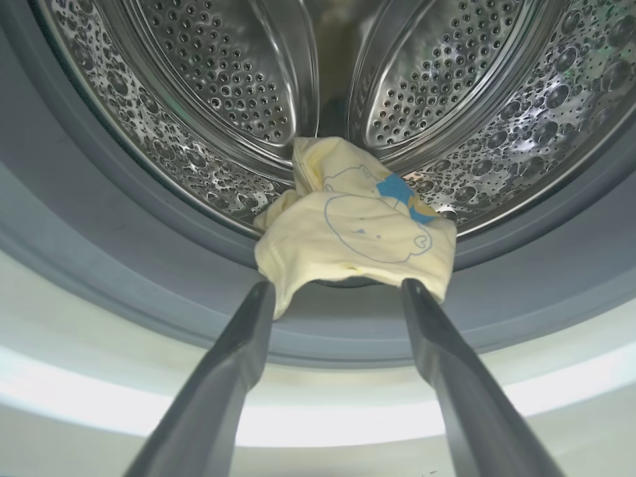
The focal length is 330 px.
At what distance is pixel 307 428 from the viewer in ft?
0.647

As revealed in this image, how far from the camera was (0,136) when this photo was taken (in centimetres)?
8.0

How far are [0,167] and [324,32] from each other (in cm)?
31.0

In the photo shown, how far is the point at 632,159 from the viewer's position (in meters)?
0.157

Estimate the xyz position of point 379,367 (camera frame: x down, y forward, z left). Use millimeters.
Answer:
(68, 172, -33)

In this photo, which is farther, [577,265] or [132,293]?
[577,265]

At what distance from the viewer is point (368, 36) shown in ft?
1.036

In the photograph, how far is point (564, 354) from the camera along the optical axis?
0.602 ft

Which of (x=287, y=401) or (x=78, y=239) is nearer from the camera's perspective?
(x=78, y=239)

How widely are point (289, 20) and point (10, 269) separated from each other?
11.92 inches

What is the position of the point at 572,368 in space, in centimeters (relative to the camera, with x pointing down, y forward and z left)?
(8.0, 19.0, -15.7)

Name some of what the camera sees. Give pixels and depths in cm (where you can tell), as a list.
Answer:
- grey gasket [106, 264]: 10.5 cm
- draped garment [358, 225]
- drum [207, 80]

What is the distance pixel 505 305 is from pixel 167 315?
16.1 centimetres

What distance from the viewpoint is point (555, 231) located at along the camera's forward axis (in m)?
0.176

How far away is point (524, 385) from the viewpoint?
0.197 metres

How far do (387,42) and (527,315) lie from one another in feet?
0.961

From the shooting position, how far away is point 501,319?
6.37 inches
